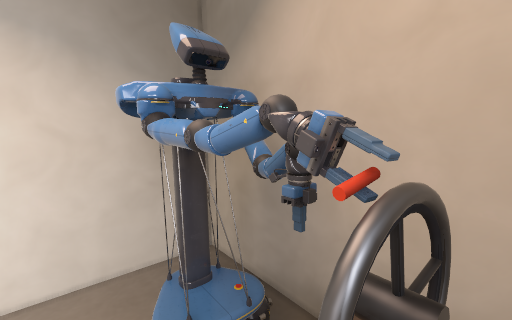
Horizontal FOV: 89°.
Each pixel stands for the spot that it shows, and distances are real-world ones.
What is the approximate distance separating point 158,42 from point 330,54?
4.518 feet

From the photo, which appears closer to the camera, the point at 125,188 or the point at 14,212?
the point at 14,212

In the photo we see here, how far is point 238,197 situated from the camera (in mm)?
2019

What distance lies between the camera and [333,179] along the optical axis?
392mm

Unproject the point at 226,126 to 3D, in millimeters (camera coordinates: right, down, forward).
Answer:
(-67, -76, 592)

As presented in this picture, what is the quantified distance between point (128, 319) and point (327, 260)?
1.202 meters

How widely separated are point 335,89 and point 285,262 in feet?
3.597

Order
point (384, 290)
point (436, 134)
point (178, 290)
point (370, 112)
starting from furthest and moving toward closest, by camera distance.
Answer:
point (178, 290) → point (370, 112) → point (436, 134) → point (384, 290)

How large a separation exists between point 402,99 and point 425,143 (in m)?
0.193

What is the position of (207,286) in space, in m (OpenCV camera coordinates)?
(-0.257, 0.670, 1.376)

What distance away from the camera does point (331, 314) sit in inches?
9.83

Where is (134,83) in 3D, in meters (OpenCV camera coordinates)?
(-0.472, -0.297, 1.009)

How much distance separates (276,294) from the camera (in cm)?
171.7

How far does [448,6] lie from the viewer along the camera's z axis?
0.885 m

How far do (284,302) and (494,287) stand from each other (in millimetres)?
1096

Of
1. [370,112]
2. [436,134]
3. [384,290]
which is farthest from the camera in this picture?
[370,112]

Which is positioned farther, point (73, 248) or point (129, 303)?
point (73, 248)

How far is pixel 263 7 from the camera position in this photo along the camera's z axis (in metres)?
1.592

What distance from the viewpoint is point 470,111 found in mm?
867

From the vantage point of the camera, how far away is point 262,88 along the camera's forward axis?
167.3 centimetres

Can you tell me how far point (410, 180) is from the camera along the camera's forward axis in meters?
1.034

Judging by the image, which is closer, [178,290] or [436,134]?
[436,134]

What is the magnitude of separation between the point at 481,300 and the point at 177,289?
1.287 meters
